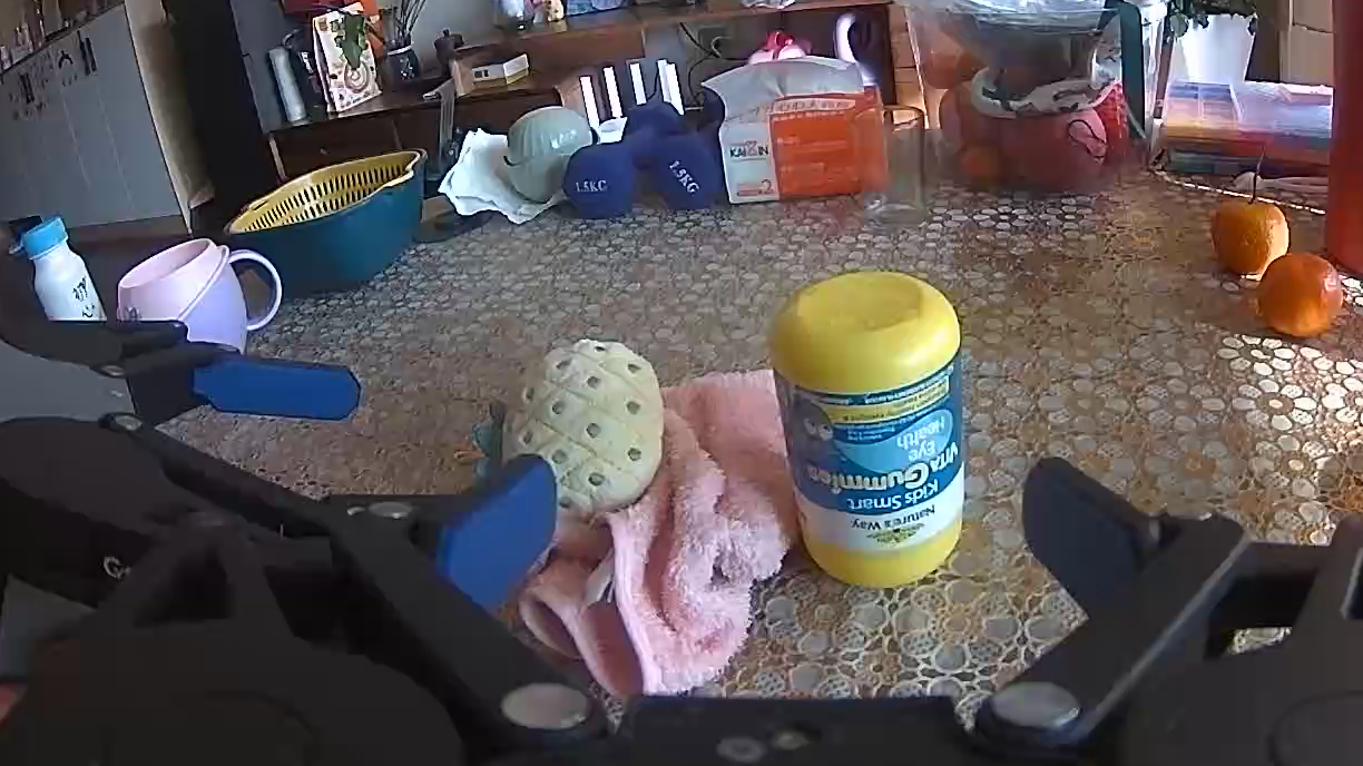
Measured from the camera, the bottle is 25.1 centimetres away.
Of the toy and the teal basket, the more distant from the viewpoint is the teal basket.
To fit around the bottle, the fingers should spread 5.9 centimetres.
